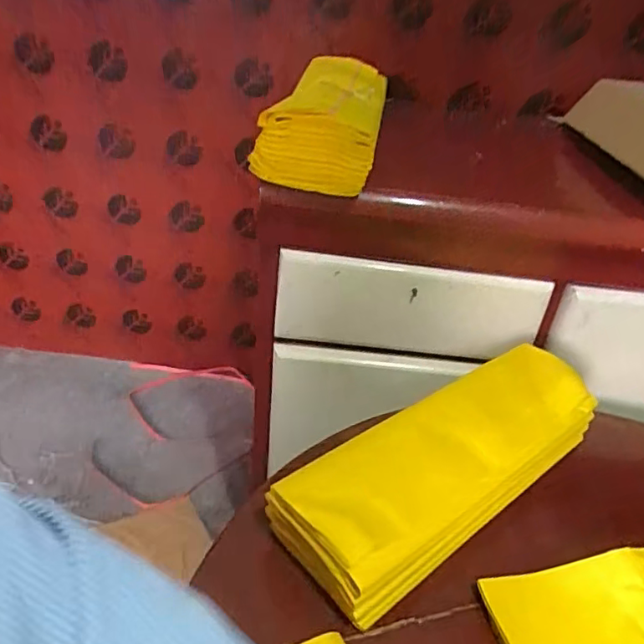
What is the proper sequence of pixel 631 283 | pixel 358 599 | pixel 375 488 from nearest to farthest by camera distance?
pixel 358 599 < pixel 375 488 < pixel 631 283

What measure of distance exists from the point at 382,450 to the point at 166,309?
3.291ft

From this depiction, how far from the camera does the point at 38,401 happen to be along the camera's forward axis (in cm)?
124.5

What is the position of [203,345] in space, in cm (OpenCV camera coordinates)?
(-29.4, 5.7, 141.3)

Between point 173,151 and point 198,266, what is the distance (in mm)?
270

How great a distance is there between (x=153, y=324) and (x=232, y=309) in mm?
213

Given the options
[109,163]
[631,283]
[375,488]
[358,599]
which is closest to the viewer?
[358,599]

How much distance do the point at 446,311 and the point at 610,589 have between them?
0.342 metres

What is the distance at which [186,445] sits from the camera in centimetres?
120.7

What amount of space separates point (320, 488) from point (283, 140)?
0.346 metres

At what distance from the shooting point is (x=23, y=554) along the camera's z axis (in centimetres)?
27.6

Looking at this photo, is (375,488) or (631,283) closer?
(375,488)

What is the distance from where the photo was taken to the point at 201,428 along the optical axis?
4.096 ft

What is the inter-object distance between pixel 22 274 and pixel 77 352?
0.768 feet

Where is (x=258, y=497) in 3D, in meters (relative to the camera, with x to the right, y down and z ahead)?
(-0.058, 0.161, 0.522)

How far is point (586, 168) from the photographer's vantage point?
97.6 cm

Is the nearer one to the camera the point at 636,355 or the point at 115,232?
the point at 636,355

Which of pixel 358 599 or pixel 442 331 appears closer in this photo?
pixel 358 599

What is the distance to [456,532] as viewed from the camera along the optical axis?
1.613ft

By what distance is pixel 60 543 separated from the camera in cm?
29.7

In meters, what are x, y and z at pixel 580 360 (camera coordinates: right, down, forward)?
(0.340, 0.051, 0.748)

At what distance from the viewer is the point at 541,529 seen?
561 mm

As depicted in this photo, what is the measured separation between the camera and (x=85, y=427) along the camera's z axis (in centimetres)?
121.8
